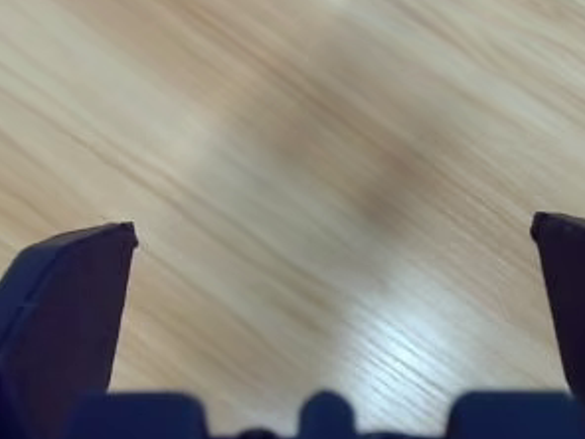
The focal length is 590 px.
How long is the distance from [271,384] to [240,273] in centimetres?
5.8

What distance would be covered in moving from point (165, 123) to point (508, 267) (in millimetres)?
189

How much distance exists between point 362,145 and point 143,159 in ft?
0.37

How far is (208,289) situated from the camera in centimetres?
29.7

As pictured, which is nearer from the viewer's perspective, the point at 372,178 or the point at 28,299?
the point at 28,299

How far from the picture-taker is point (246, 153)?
302 millimetres

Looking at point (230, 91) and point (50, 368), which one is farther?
point (230, 91)

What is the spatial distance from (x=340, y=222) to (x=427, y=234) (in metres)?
0.04

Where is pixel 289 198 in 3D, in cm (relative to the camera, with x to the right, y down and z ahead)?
(-0.1, -1.0, 29.9)

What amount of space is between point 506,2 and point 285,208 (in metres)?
0.15

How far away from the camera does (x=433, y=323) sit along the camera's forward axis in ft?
0.95

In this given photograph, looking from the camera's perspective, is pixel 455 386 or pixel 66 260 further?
pixel 455 386

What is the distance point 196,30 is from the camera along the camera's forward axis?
1.012 ft

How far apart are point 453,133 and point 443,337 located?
0.338 feet

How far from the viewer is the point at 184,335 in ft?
0.97

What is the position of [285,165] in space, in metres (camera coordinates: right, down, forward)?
(-0.003, -0.027, 0.300)

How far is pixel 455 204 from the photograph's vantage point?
11.54 inches

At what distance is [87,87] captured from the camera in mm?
310

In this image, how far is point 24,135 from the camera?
1.016ft

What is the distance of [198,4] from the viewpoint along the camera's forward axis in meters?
0.31

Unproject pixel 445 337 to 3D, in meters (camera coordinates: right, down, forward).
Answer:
(0.077, 0.059, 0.288)
